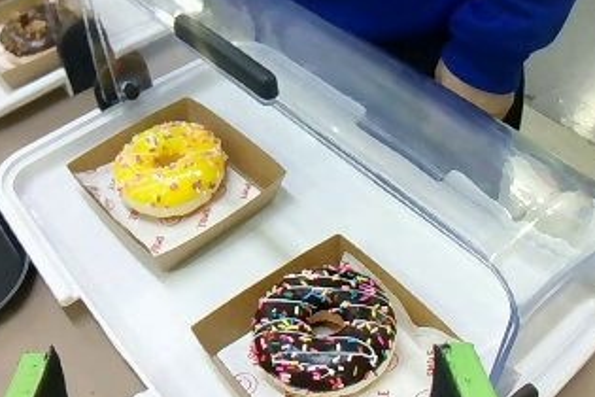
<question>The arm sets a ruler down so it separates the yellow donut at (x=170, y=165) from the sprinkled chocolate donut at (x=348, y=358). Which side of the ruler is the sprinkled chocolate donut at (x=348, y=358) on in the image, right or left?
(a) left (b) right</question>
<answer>(b) right</answer>
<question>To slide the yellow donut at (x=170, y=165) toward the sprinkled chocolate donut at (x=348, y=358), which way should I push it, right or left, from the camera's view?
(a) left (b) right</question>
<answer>(b) right</answer>
